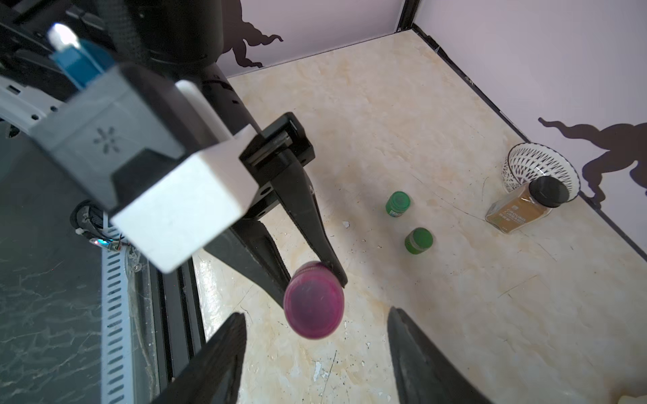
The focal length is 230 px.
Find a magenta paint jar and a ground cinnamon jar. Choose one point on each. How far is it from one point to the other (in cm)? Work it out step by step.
Magenta paint jar: at (313, 299), depth ≈ 12.1 cm
Ground cinnamon jar: at (542, 194), depth ≈ 32.2 cm
Gap across the image ≈ 32.9 cm
Depth gap = 32.2 - 12.1 = 20.1 cm
Distance = sqrt(gap across the image^2 + depth gap^2) = sqrt(32.9^2 + 20.1^2) = 38.6 cm
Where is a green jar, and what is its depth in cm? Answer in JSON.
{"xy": [419, 240], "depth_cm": 35.6}
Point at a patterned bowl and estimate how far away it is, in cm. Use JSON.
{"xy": [533, 160], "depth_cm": 43.3}
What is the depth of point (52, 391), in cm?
29.5
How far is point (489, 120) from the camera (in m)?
0.527
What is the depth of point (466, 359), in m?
0.317
